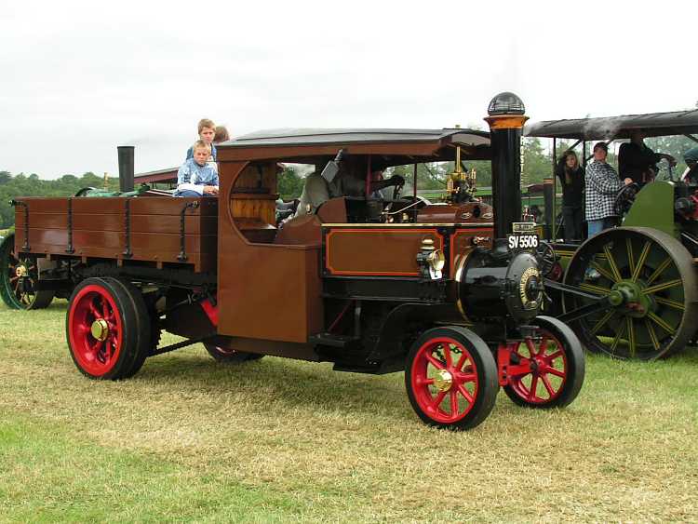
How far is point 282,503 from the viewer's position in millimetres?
3762

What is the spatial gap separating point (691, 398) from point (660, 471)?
167 centimetres

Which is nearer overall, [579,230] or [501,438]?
[501,438]

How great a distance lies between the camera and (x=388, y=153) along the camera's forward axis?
5.01 meters

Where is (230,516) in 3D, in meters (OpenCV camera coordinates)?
(-0.48, 1.02, 3.59)

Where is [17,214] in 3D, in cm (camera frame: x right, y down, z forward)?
(-266, -38, 714)

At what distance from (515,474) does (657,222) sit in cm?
380

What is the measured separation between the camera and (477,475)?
4.14 m

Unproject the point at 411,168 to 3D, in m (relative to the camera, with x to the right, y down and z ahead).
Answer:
(0.43, -0.64, 6.15)

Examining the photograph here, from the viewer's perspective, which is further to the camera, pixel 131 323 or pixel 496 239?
pixel 131 323

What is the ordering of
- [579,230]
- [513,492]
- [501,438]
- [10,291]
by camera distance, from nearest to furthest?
[513,492]
[501,438]
[579,230]
[10,291]

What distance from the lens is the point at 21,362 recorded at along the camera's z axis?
701cm

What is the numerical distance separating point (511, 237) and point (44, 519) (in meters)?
2.82

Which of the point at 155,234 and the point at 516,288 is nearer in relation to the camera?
the point at 516,288

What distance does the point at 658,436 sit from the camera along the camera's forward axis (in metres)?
4.78

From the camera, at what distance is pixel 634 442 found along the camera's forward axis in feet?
15.4

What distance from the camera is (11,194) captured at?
938 inches

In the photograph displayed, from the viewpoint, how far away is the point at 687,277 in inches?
265

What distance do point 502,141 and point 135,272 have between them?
3.02 metres

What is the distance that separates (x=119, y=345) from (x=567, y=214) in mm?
4490

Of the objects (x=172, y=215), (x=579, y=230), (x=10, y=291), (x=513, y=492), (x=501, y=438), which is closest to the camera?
(x=513, y=492)

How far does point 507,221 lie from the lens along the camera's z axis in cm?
496

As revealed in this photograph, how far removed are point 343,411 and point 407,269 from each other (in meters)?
0.98
